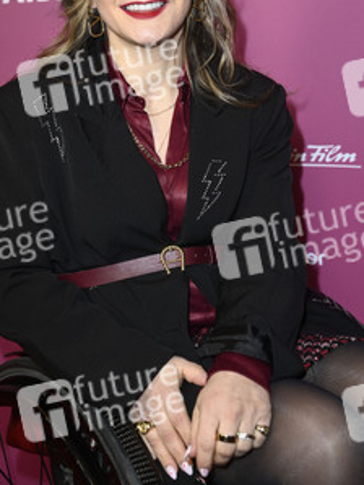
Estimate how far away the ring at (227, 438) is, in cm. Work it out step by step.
Edges: (216, 438), (237, 439)
Physical size ≈ 2.2 cm
Size in the image = √((237 − 216)² + (439 − 438)²) = 21 px
Focal length ≈ 1230 px
Depth = focal length × physical size ÷ size in the image = 1230 × 2.2 ÷ 21 = 128.9 cm
